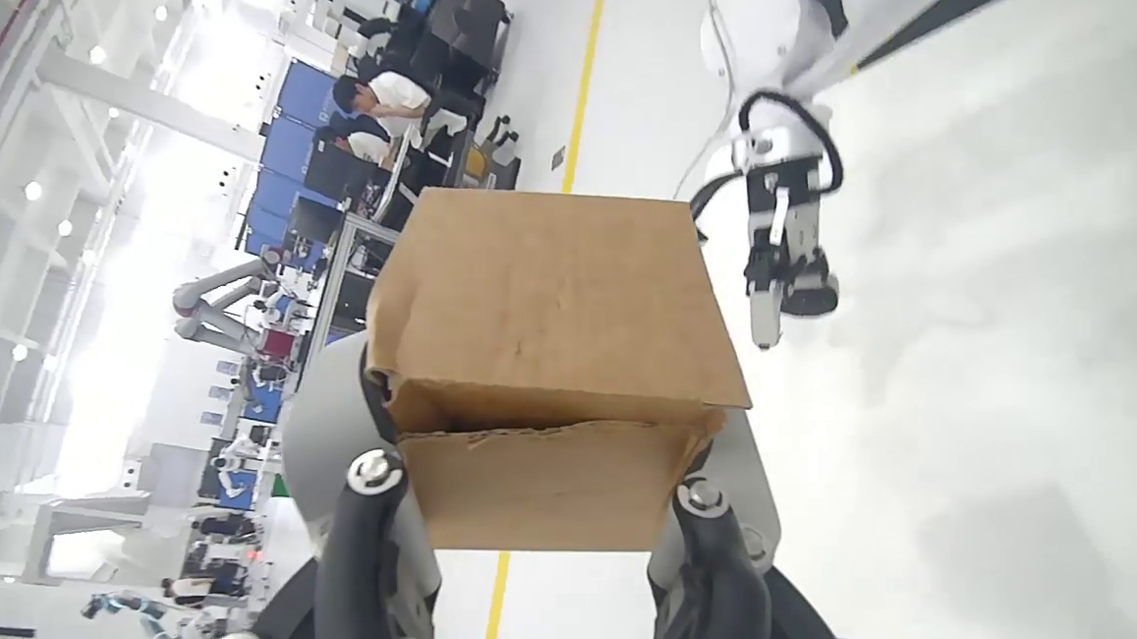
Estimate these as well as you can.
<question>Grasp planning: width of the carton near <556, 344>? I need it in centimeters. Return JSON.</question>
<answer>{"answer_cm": 8.0}</answer>
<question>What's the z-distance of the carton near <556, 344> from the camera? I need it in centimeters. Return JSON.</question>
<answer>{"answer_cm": 10.4}</answer>
